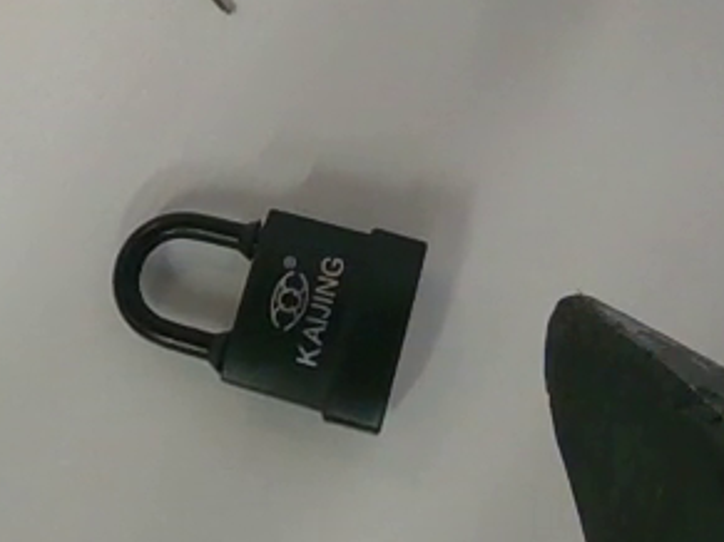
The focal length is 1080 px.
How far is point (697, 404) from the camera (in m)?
0.101
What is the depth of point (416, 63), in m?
0.349
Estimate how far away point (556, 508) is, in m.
0.315
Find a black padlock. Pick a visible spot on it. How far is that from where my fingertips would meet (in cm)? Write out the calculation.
Where the fingertips would meet: at (222, 319), depth: about 14.9 cm
Black padlock: at (309, 349), depth: about 30.2 cm
Ahead = object depth - fingertip depth = 30.2 - 14.9 = 15.3 cm
Right of the fingertips: about 2.4 cm
Down from the fingertips: about 2.7 cm
Straight-line distance = sqrt(ahead^2 + right^2 + down^2) = sqrt(15.3^2 + 2.4^2 + 2.7^2) = 15.7 cm
